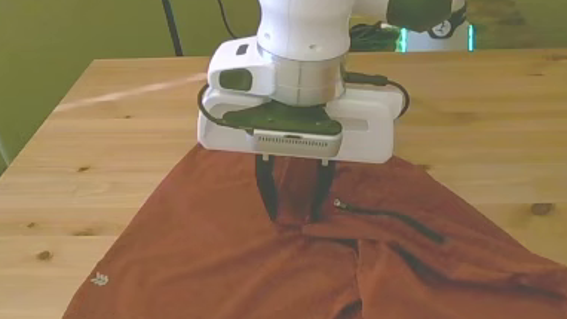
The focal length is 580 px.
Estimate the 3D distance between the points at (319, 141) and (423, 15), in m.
0.164
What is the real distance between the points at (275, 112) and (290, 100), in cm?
4.5
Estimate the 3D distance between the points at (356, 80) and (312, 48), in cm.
7.3
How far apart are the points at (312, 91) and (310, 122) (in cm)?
5.7
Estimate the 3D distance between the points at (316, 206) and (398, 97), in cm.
16.2
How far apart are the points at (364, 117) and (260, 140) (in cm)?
10.9
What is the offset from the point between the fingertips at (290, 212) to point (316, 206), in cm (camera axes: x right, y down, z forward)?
3.2, -1.0, -1.9
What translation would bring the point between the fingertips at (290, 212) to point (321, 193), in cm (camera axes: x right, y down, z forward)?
3.7, -2.7, -2.9
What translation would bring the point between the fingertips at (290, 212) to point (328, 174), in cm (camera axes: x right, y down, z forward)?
4.6, -5.0, -4.2
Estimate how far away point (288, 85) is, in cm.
53.0
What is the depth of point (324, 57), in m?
0.521
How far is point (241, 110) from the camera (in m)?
0.577
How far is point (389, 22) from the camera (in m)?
0.582
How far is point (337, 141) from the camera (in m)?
0.590
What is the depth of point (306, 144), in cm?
59.3
